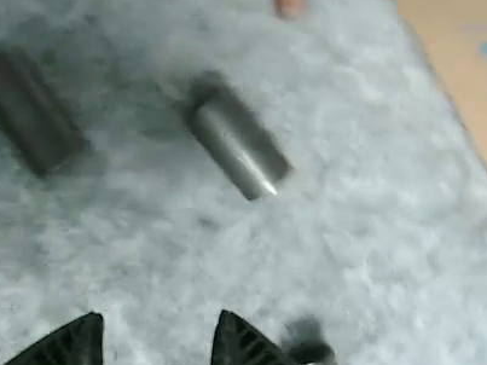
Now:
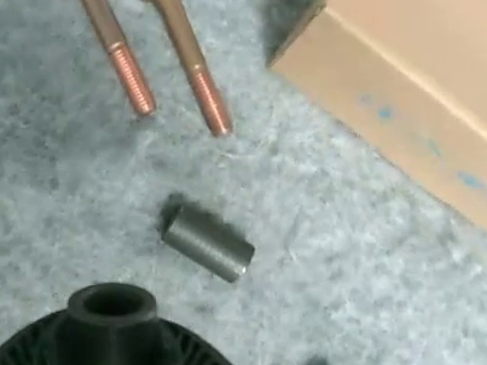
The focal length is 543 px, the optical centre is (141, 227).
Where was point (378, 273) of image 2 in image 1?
[406, 242]
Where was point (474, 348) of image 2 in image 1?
[472, 354]
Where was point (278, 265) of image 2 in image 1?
[305, 197]
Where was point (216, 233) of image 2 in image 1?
[253, 137]
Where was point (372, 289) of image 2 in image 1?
[394, 258]
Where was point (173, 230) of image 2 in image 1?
[202, 116]
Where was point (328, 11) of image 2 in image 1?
out of view
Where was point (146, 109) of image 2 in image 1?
out of view
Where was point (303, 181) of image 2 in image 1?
[360, 109]
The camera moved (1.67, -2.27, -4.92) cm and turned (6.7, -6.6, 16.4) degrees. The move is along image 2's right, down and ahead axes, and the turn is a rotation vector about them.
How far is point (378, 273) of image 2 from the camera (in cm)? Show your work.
In image 1: (406, 242)
Lens distortion: small
Without the rotation = (406, 242) rotated by (-6.7, 6.6, -16.4) degrees = (490, 218)
Disparity in x = 490 - 378 = 112 px
Pixels from centre = 490 - 141 = 349 px
Depth = (focal length * move right - pixels from centre * move ahead) / disparity = (543 * 1.67 - 349 * (-4.92)) / 112 = (906.81 - (-1717.08)) / 112 = 2623.89 / 112 = 23.4 cm
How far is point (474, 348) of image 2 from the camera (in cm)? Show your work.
In image 1: (472, 354)
Lens distortion: small
Without the rotation = (472, 354) rotated by (-6.7, 6.6, -16.4) degrees = (610, 315)
Disparity in x = 610 - 474 = 136 px
Pixels from centre = 610 - 141 = 469 px
Depth = (focal length * move right - pixels from centre * move ahead) / disparity = (543 * 1.67 - 469 * (-4.92)) / 136 = (906.81 - (-2307.48)) / 136 = 3214.29 / 136 = 23.6 cm
